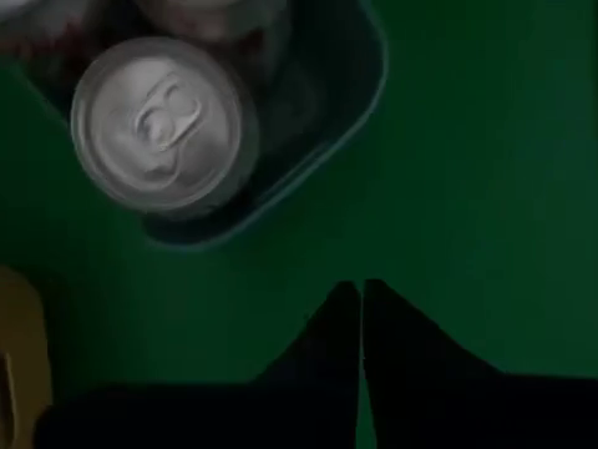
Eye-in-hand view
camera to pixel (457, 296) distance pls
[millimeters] Around 290 millimeters.
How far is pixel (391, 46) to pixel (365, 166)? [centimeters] 8.0 centimeters
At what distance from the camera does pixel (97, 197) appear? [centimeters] 26.2 centimeters or so.
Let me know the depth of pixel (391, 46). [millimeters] 266 millimeters.
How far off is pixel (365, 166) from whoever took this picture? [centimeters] Somewhere near 27.4 centimeters.
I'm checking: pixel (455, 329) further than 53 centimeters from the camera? nope
